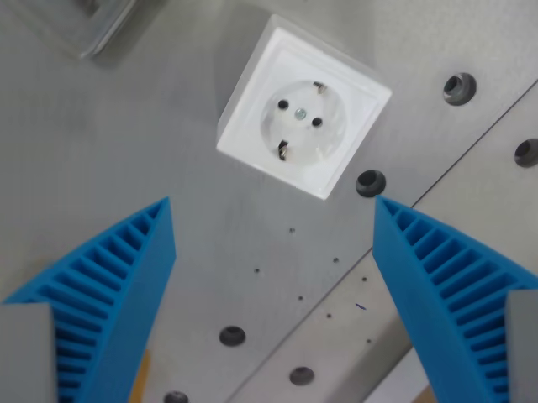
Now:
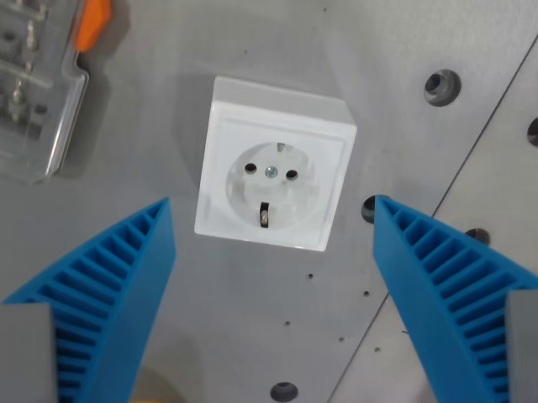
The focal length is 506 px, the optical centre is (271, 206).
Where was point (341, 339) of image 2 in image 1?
[300, 298]
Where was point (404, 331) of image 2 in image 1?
[359, 305]
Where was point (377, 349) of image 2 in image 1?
[329, 316]
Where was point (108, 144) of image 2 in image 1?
[149, 47]
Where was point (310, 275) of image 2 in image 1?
[291, 230]
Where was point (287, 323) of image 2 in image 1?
[257, 270]
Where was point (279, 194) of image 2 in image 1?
[300, 137]
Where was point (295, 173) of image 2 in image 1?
[320, 122]
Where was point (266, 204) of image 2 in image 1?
[286, 143]
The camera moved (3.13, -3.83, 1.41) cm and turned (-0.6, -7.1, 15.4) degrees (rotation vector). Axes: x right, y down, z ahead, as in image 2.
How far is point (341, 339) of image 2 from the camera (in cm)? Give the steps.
Match in image 1: (300, 298)
Lens distortion: small
Corrected for the turn = (300, 298) rotated by (0.6, 7.1, -15.4) degrees = (386, 275)
Disparity in y = 275 - 339 = -64 px
Pixels from centre = 275 - 206 = 69 px
Depth = (focal length * move down - pixels from centre * move ahead) / disparity = (506 * (-3.83) - 69 * 1.41) / (-64) = (-1937.98 - 97.29) / (-64) = -2035.27 / (-64) = 31.8 cm
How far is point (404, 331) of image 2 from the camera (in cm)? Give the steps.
Match in image 1: (359, 305)
Lens distortion: small
Corrected for the turn = (359, 305) rotated by (0.6, 7.1, -15.4) degrees = (448, 266)
Disparity in y = 266 - 331 = -65 px
Pixels from centre = 266 - 206 = 60 px
Depth = (focal length * move down - pixels from centre * move ahead) / disparity = (506 * (-3.83) - 60 * 1.41) / (-65) = (-1937.98 - 84.6) / (-65) = -2022.58 / (-65) = 31.1 cm
